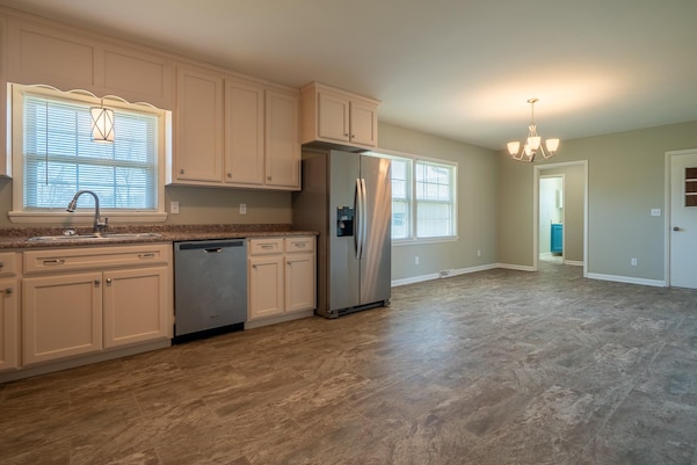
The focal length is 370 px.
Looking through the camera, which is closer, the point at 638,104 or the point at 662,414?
the point at 662,414

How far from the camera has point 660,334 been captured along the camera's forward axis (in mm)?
3297

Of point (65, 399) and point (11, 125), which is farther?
point (11, 125)

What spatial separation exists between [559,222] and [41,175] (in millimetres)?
11061

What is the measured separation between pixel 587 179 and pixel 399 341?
5.20 m

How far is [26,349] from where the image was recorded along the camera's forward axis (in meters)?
2.45

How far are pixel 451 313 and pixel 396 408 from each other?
2181 mm

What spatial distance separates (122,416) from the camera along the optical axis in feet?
6.63

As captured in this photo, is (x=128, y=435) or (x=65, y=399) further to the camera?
(x=65, y=399)

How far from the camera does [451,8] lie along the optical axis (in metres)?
2.49

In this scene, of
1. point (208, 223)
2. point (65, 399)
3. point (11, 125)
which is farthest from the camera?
point (208, 223)

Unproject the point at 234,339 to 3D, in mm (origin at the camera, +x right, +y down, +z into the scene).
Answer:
(-1011, 950, 3302)

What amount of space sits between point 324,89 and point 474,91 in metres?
1.69

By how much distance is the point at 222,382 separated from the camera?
2.44 meters

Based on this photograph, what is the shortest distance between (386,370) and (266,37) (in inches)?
107

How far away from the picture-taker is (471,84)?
152 inches

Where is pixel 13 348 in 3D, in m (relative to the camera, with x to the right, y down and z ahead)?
(-2.15, 0.74, 2.41)

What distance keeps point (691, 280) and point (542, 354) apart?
14.1 ft

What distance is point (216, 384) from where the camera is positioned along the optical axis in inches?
94.9

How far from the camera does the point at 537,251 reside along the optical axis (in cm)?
715

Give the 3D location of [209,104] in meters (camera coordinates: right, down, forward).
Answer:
(-1.30, -1.20, 3.45)

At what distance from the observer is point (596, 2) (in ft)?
7.82

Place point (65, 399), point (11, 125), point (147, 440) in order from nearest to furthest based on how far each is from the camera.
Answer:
point (147, 440), point (65, 399), point (11, 125)
